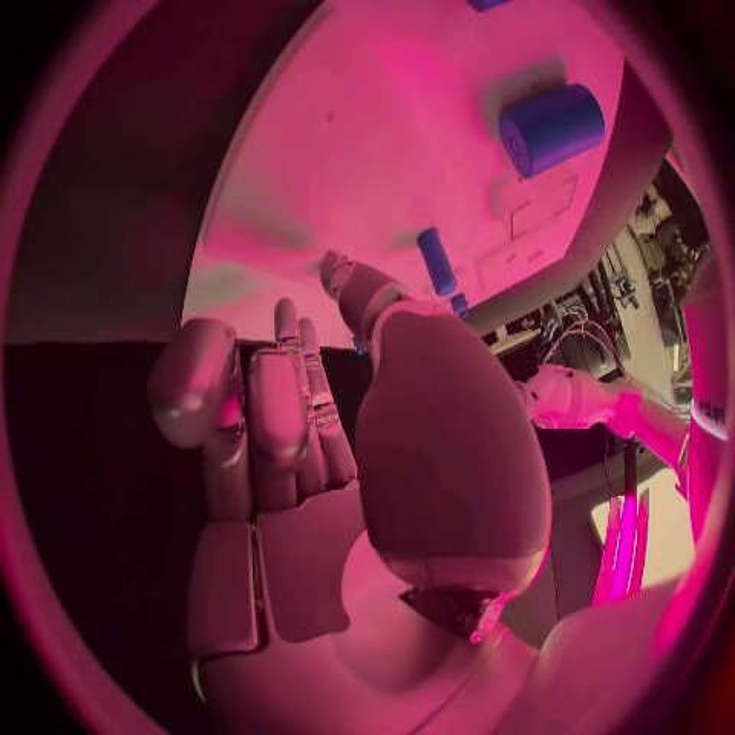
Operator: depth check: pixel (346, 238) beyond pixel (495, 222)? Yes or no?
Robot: no
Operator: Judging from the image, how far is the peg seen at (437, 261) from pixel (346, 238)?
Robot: 60 millimetres
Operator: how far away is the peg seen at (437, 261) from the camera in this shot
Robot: 123 millimetres
